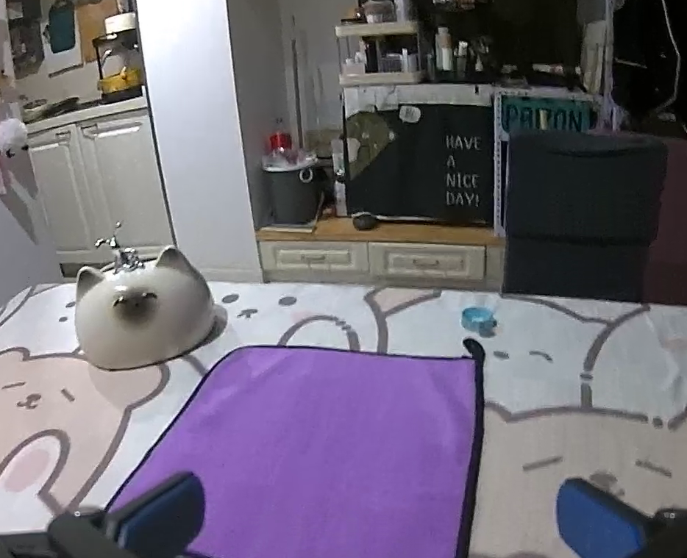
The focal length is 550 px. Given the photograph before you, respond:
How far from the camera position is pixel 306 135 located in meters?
2.625

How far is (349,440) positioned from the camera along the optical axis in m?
0.467

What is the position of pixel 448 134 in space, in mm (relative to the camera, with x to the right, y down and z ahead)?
(406, -585, 2105)

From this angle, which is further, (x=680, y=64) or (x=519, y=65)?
(x=519, y=65)

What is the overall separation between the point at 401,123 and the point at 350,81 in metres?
0.269

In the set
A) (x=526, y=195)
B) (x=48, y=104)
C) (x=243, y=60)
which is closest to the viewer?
(x=526, y=195)

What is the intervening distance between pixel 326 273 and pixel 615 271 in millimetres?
1394

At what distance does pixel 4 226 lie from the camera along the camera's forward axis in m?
1.139

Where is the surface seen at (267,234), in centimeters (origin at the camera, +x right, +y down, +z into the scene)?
(-34.0, -20.4, 243.2)

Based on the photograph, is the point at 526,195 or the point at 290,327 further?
the point at 526,195

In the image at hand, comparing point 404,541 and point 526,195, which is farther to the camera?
point 526,195

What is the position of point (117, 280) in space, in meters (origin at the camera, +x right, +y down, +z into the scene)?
(-0.262, -0.004, 0.598)

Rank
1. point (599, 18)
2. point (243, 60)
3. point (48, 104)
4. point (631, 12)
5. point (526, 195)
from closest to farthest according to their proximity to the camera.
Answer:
point (526, 195), point (631, 12), point (599, 18), point (243, 60), point (48, 104)

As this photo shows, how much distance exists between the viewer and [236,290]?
2.510 feet

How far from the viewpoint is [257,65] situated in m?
2.295

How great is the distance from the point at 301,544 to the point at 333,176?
2205 mm

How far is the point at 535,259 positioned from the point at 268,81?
1.638 meters

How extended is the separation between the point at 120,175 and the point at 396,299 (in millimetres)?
2195

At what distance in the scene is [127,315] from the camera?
58.8 centimetres

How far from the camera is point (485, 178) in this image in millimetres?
2133

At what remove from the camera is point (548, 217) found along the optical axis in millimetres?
1208

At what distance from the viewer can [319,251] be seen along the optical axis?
2.376 m

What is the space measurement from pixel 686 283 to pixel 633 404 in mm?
1608
